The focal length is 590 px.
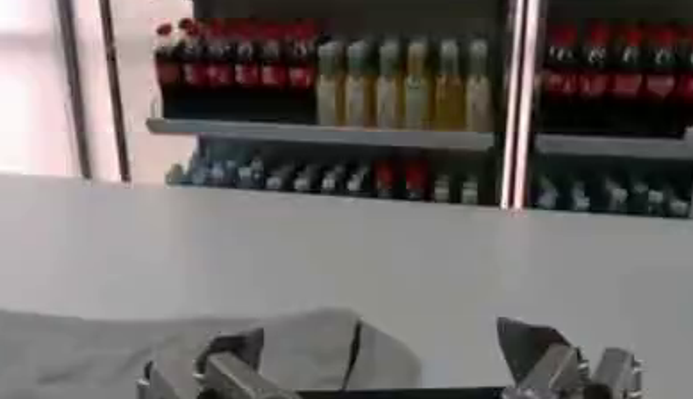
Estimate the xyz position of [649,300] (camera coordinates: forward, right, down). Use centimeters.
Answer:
(45.4, 24.0, 8.0)

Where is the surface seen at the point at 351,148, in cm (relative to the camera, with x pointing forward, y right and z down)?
(167.4, 1.7, -14.2)

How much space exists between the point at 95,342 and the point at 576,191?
1276 millimetres

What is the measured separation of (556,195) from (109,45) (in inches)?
45.16

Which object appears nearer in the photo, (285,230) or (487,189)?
(285,230)

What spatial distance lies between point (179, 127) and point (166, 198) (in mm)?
882

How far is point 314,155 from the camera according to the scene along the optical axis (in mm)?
1704

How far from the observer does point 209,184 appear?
63.31 inches

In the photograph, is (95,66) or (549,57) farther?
(95,66)

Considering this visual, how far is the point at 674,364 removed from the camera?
0.37m

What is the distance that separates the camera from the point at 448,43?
1.41 metres

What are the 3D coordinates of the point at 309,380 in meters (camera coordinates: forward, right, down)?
(0.361, -0.023, 0.111)

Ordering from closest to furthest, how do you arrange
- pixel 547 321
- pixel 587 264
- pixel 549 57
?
1. pixel 547 321
2. pixel 587 264
3. pixel 549 57

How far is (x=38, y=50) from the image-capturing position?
2.29 metres

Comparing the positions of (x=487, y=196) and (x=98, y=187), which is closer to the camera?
(x=98, y=187)

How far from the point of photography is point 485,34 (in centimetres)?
165.6

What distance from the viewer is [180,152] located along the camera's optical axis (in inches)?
87.86

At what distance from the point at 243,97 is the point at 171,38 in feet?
0.79

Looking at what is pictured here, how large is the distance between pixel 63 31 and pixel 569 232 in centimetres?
214.6

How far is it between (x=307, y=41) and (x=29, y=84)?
1.43 meters

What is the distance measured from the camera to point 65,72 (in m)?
2.24

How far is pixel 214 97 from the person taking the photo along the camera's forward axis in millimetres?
1575

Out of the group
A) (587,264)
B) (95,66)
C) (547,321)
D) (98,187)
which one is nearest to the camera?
(547,321)
